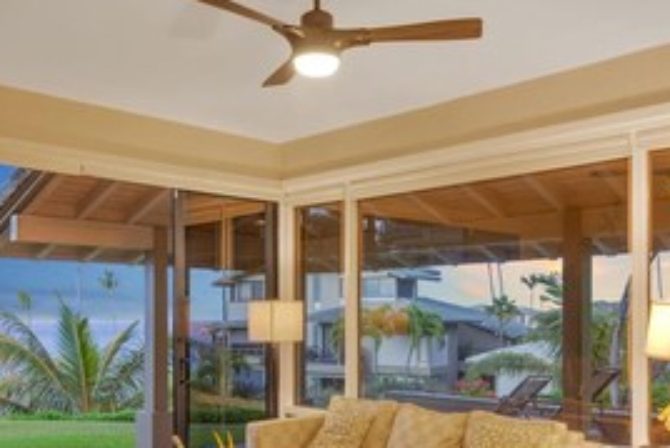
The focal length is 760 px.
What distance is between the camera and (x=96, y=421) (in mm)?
8122

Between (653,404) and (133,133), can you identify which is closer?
(653,404)

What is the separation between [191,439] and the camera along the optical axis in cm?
563

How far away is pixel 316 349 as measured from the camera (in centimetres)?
603

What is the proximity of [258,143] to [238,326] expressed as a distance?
147 centimetres

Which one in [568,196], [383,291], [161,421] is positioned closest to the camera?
[568,196]

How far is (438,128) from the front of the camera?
5.26 metres

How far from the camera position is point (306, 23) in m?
3.15

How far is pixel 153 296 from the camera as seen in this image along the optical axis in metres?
6.30

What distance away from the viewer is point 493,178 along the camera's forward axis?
5.00 metres

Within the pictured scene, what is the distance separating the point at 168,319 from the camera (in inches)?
226

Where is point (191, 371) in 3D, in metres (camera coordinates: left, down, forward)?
(1.11, 1.14, 5.70)

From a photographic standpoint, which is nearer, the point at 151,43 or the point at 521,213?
the point at 151,43

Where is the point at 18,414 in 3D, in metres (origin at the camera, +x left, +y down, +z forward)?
(3.38, 2.03, 7.81)

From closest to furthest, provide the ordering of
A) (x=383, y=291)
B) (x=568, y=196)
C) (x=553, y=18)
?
(x=553, y=18)
(x=568, y=196)
(x=383, y=291)

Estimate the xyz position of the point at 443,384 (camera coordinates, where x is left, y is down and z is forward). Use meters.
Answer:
(-0.75, 1.12, 5.25)

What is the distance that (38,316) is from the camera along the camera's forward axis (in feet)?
25.6

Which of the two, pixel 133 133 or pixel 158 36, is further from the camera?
pixel 133 133

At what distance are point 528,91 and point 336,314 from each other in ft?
7.19

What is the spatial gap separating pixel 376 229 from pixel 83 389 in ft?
13.2

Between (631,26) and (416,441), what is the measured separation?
244 centimetres

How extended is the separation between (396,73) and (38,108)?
88.2 inches

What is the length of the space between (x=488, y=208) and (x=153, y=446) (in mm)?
3968
